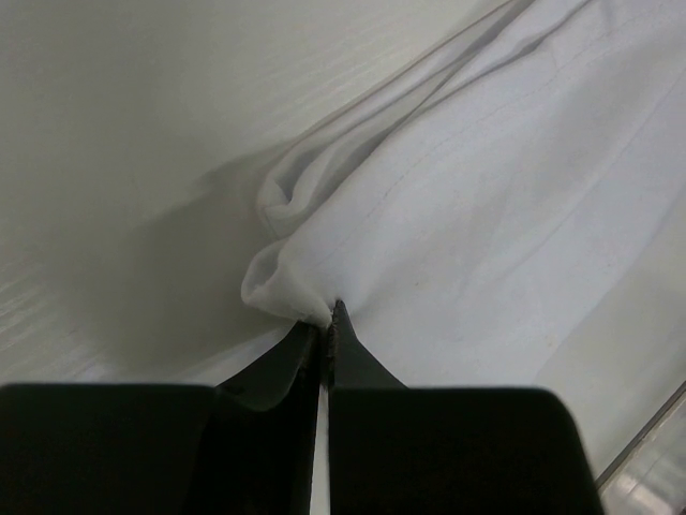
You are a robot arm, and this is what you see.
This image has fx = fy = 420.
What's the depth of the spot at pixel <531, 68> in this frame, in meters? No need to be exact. around 0.17 m
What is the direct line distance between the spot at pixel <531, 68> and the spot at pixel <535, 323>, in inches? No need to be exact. around 6 in
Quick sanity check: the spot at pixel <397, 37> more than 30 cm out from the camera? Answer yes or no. no
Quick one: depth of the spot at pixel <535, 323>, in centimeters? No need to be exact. around 24 cm
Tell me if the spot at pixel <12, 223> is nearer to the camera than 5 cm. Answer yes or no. no
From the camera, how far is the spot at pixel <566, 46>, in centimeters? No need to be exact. around 17 cm
